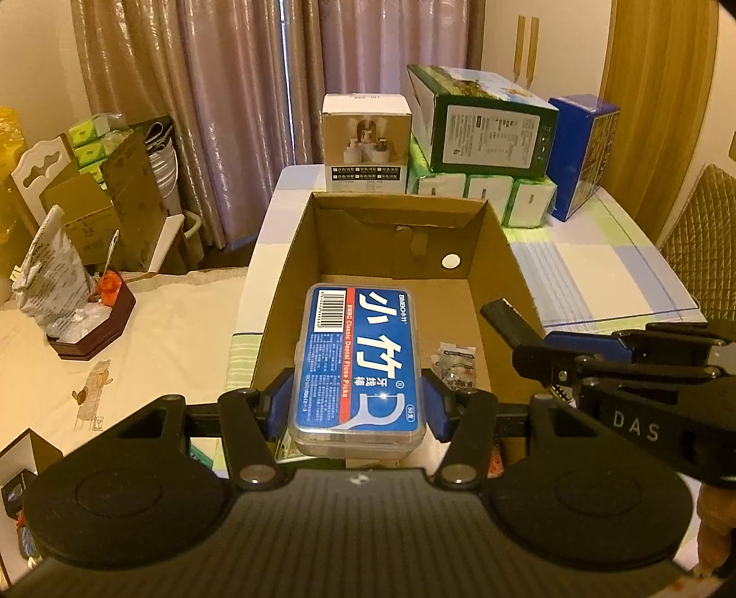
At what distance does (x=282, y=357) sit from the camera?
11.20 inches

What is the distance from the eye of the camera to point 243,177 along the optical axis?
155.7cm

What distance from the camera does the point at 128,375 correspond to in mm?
656

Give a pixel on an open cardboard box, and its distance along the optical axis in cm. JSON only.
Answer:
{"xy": [396, 203], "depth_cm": 38.8}

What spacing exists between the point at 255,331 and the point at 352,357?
0.982 ft

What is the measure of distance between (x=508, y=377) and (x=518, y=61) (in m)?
1.094

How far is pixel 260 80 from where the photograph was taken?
1.225 metres

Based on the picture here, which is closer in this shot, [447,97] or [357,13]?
[447,97]

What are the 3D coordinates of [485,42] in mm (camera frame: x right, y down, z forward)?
(524, -1034, 1073)

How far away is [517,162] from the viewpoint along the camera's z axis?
0.479m

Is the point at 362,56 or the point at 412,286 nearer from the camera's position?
the point at 412,286

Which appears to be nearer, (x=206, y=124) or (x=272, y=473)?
(x=272, y=473)

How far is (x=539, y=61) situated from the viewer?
77.9 cm

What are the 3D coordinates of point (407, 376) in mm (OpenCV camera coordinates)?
(19, 34, 135)

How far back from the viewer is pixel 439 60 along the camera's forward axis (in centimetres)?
122.6

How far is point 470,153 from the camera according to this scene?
1.547 feet

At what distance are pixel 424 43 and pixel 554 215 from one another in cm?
108.8

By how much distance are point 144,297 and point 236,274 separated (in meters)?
0.288
